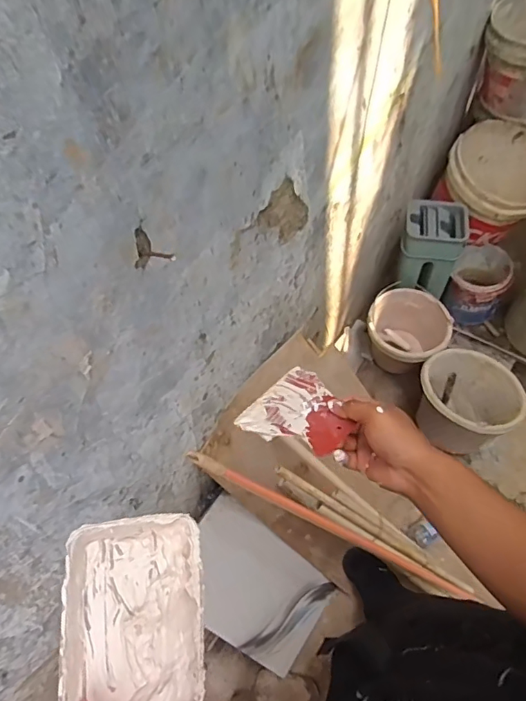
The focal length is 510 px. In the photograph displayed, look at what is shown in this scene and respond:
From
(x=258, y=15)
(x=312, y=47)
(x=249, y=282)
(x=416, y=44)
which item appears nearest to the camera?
(x=258, y=15)

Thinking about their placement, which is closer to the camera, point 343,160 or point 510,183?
point 343,160

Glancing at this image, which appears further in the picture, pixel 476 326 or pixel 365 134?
pixel 476 326

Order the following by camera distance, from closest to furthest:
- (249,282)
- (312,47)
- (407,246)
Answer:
(312,47), (249,282), (407,246)

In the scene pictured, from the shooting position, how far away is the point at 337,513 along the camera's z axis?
44.36 inches

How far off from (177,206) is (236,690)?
4.057ft

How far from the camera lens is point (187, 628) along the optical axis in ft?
1.391

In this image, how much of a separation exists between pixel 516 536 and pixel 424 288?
1.317m

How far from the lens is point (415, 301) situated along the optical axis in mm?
1678

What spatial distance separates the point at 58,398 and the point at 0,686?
17.72 inches

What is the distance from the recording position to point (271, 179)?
803mm

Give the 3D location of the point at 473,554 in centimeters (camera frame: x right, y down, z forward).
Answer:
(19.3, 18.8, 44.4)

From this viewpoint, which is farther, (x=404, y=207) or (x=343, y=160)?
(x=404, y=207)

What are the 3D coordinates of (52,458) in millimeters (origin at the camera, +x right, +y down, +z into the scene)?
(-240, 124, 583)

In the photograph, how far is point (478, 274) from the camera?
1886 millimetres

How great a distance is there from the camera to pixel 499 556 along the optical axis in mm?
428

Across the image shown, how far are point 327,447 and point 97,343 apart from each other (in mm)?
276

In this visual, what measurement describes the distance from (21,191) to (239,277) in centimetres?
44.3

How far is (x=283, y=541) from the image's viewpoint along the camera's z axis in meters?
1.235

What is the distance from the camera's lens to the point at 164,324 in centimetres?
68.7

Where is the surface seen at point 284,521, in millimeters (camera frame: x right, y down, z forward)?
(53, 426, 1228)

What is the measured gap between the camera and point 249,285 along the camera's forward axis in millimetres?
879

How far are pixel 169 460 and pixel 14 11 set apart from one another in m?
0.642
